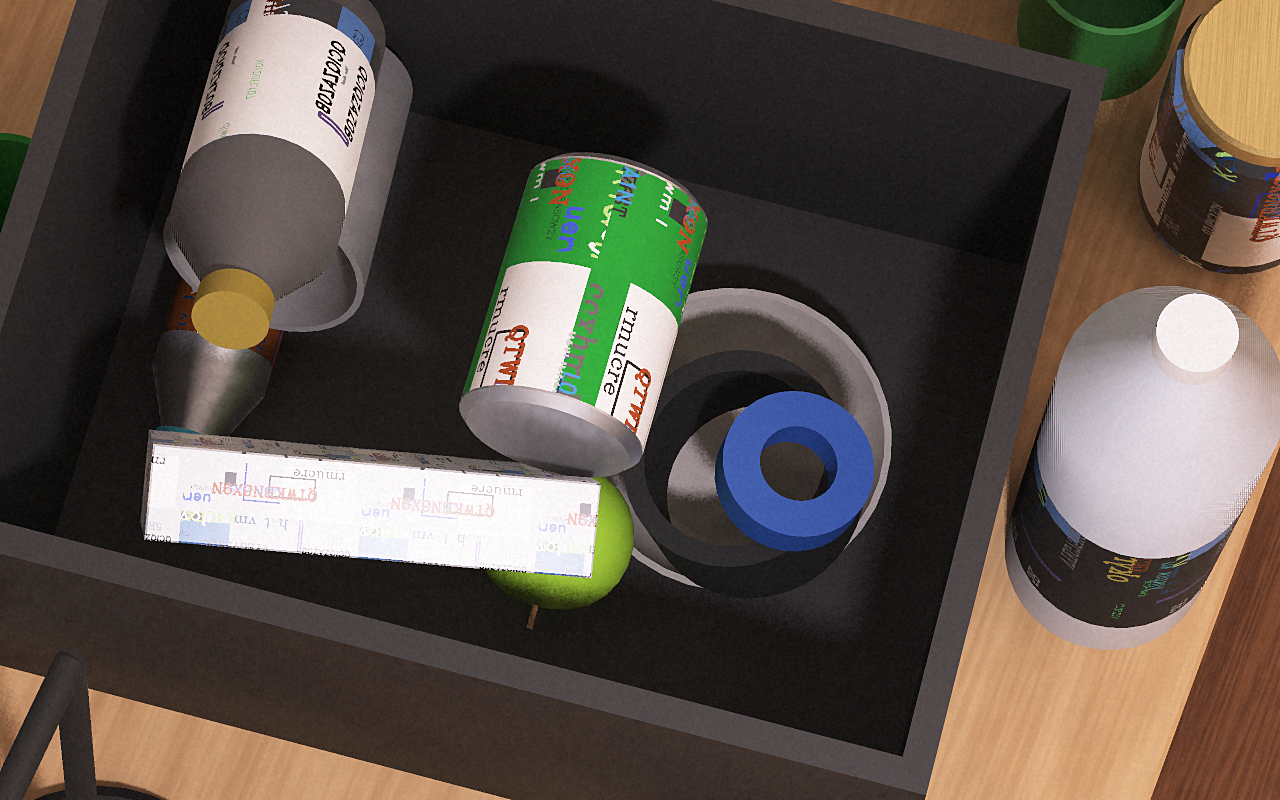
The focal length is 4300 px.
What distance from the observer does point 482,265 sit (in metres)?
1.89

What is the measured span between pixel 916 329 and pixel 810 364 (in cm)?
5.5

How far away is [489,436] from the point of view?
1.68 m

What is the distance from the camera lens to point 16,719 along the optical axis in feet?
6.02

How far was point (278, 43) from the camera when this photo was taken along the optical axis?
1.71 metres

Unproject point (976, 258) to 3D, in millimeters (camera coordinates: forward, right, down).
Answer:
(1894, 148, -62)

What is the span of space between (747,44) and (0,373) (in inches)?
12.84

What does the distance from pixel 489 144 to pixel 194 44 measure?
0.451 ft

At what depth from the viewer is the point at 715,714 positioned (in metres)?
1.61

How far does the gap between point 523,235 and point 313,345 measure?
0.23 m

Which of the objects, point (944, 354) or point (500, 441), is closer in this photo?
point (500, 441)

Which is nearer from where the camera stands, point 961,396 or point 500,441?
point 500,441

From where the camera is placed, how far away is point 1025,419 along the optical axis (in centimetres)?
187.5

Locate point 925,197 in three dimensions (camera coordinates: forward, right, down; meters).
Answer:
(1.843, 0.123, -0.087)

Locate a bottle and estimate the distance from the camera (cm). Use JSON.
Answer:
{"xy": [1142, 465], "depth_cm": 161.1}

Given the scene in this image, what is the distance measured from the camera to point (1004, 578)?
1.85m

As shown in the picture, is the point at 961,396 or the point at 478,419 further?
the point at 961,396

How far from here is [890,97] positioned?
1744 mm
